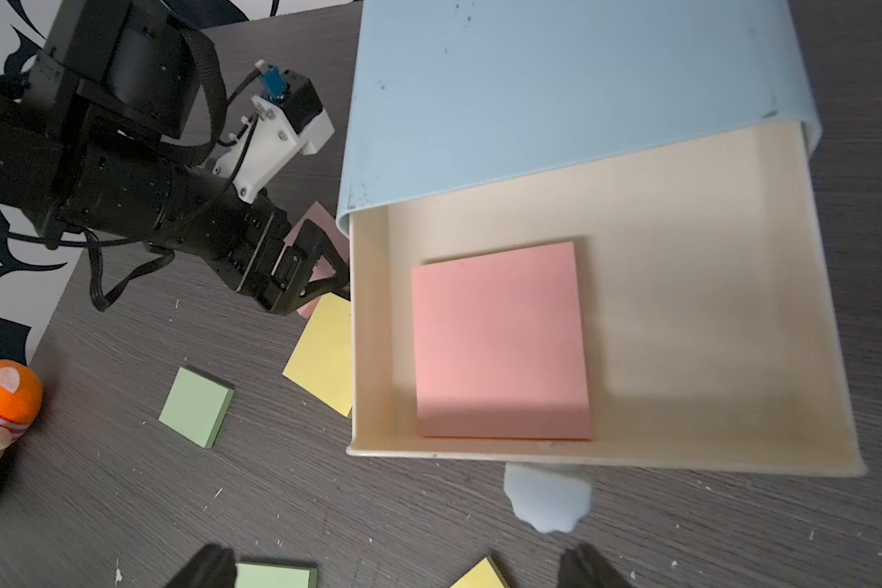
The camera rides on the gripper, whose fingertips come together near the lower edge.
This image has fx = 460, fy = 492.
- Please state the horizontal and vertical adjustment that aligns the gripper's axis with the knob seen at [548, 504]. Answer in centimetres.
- Move 4.9 centimetres to the right and 4.3 centimetres down.
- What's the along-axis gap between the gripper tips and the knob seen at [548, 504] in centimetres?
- Around 5.3 centimetres to go.
